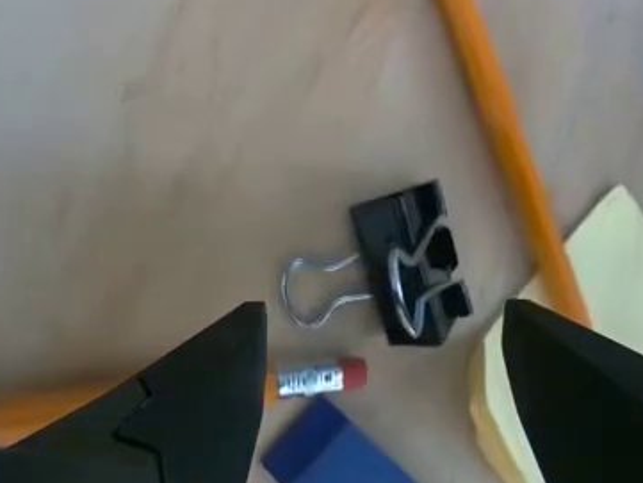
**If the image were flipped top-to-bottom, would the orange pencil at column 455, row 0 lie to the right or left of the blue block at column 332, row 467?
a. left b. right**
b

**If I stand where the camera is, which way do I move my hand to go from the blue block at column 332, row 467 to the orange pencil at column 455, row 0, right or left?
a. right b. left**
a

